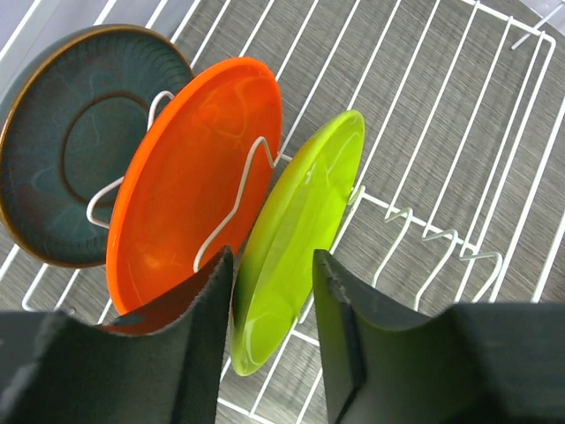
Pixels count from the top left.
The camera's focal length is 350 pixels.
Which direction, left or right, aligns the end effector with the plate at pixel 73,110? Answer: left
teleop check: sideways distance from claw to the dish rack at pixel 454,198? Answer: right by 144 mm
How far should I advance the hand so its fingertips are level with the plate at pixel 73,110? Answer: 63 mm
